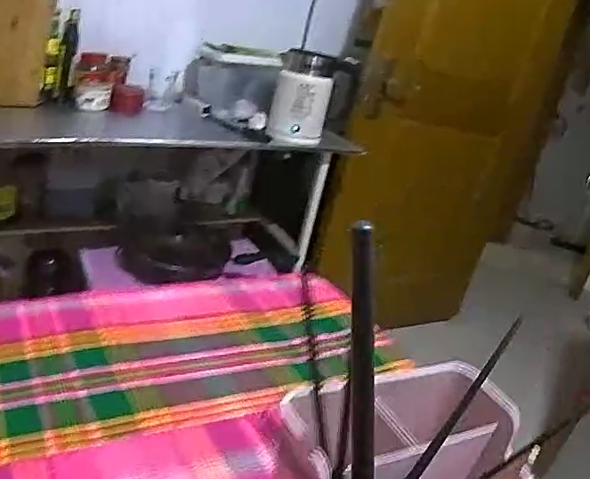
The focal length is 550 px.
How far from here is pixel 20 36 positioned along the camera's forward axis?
1282mm

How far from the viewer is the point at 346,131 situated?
1572mm

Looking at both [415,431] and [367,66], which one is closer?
[415,431]

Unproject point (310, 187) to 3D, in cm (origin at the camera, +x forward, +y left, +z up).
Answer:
(154.1, -4.0, 14.6)

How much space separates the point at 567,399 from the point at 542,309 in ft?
2.768

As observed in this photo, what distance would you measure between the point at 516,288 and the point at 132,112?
2.261 metres

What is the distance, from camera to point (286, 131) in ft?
4.567

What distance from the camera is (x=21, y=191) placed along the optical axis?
140.2 cm

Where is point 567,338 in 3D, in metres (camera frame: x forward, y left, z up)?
(2.421, -1.335, -0.449)

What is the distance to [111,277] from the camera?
1.419m

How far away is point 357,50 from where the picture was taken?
187.6 cm

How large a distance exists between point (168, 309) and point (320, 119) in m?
0.908

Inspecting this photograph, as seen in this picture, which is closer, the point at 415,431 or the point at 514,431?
the point at 514,431

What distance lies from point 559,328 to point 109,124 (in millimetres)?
2267

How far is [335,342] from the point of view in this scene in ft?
2.036

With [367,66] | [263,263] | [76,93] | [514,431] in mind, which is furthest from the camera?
[263,263]

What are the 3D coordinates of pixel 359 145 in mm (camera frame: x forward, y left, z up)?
(1610, -184, 284)

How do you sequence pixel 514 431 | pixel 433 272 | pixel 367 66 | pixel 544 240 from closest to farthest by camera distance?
pixel 514 431, pixel 367 66, pixel 433 272, pixel 544 240

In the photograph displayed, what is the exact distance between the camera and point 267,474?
0.409 meters

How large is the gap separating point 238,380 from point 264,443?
0.286ft

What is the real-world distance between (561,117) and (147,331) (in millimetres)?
3634

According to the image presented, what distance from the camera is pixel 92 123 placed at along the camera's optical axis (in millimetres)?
1269
